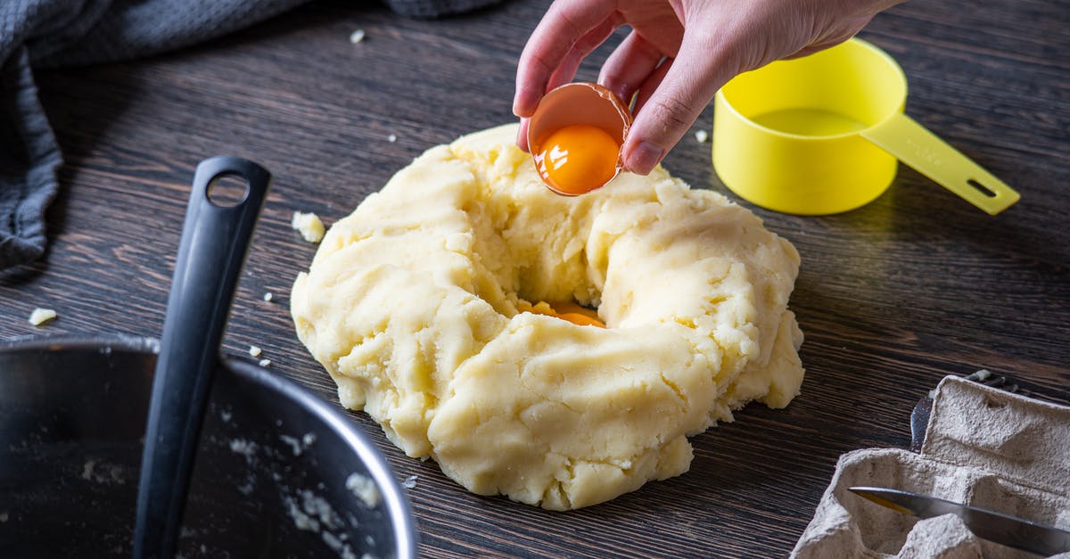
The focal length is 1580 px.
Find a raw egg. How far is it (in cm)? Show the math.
Location: (578, 137)
Edge pixels: (562, 194), (593, 84)
Size in the image = sqrt((593 - 562)^2 + (194 - 84)^2) = 114 px
True size: about 4.5 cm
Depth = focal length * true size / size in the image = 1580 * 4.5 / 114 = 62.4 cm
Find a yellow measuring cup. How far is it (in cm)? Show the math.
Location: (833, 135)
Edge pixels: (715, 116), (1016, 193)
Size in the image = sqrt((1016 - 715)^2 + (193 - 116)^2) = 311 px
True size: about 13.7 cm
Depth = focal length * true size / size in the image = 1580 * 13.7 / 311 = 69.6 cm
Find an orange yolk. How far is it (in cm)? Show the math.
Location: (563, 312)
Edge pixels: (520, 303), (604, 324)
Size in the image = sqrt((604 - 520)^2 + (324 - 303)^2) = 87 px
True size: about 3.6 cm
Depth = focal length * true size / size in the image = 1580 * 3.6 / 87 = 65.4 cm
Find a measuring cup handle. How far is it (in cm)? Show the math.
Location: (942, 163)
Edge pixels: (877, 124), (1010, 203)
Size in the image = sqrt((1010 - 877)^2 + (203 - 124)^2) = 155 px
True size: about 6.6 cm
Depth = focal length * true size / size in the image = 1580 * 6.6 / 155 = 67.3 cm
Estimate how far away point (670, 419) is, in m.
0.58
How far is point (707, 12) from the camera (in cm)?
58.1
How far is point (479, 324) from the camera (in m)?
0.59
